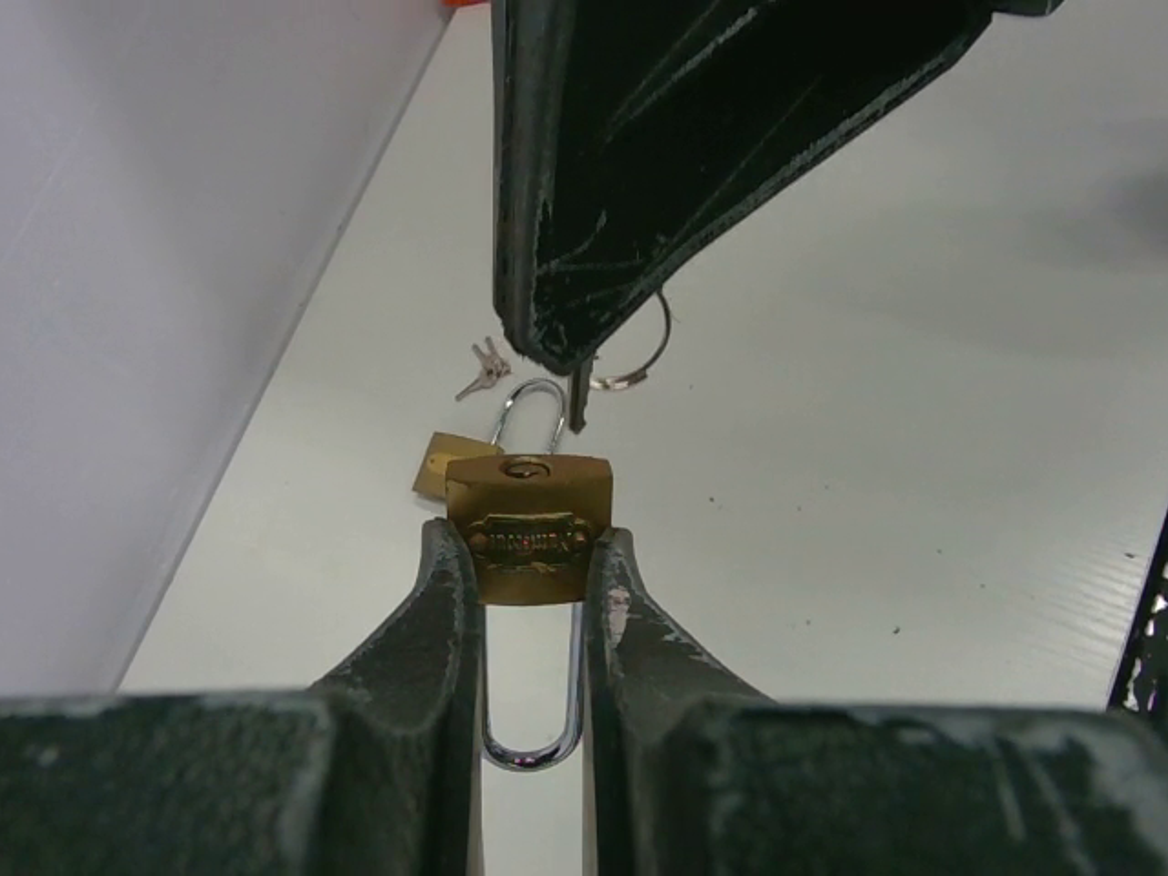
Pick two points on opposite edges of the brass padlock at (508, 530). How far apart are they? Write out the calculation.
Real span ≈ 2.6 cm
Endpoints: (457, 530), (604, 530)
Span in the image = 604 - 457 = 147 px
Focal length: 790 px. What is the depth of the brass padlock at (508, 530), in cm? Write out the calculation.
Distance = focal length * real span / span in the image = 790 * 2.6 / 147 = 14.0 cm
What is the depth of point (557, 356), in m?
0.131
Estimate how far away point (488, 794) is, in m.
0.047
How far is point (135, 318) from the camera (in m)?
0.690
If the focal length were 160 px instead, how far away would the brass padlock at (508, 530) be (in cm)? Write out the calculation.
Distance = focal length * real span / span in the image = 160 * 2.6 / 147 = 2.8 cm
